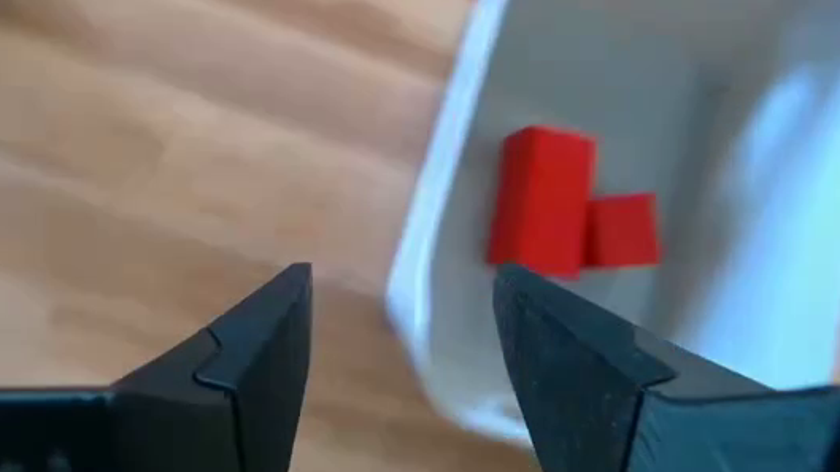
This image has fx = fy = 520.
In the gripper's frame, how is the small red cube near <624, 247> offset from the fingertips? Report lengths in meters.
Move 0.101 m to the right, 0.042 m down and 0.102 m forward.
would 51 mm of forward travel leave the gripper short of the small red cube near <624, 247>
Yes
